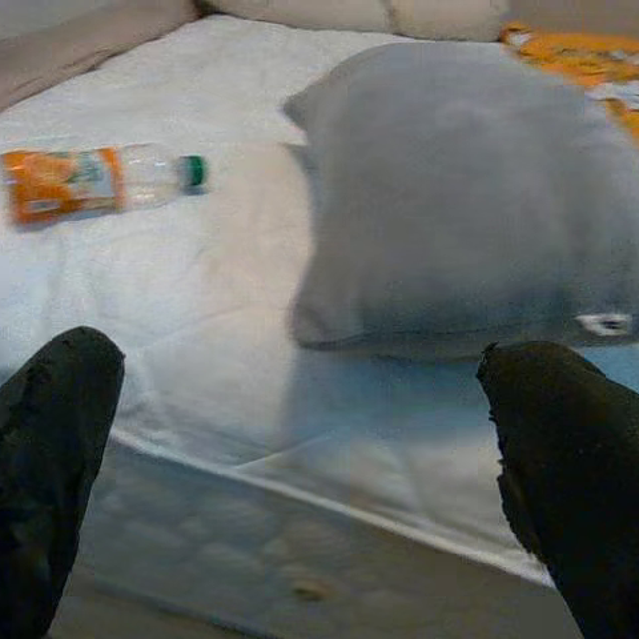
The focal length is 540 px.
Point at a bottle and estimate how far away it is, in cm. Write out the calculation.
Pixel: (93, 180)
Endpoints: (5, 192), (203, 157)
Size in pixels = sqrt((203 - 5)^2 + (192 - 157)^2) = 201 px
True size ≈ 17.9 cm
Depth = focal length * true size / size in pixels = 540 * 17.9 / 201 = 48.1 cm
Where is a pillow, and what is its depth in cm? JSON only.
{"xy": [478, 200], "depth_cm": 28.4}
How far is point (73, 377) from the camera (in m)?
0.083
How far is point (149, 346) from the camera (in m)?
0.388
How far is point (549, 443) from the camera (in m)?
0.080
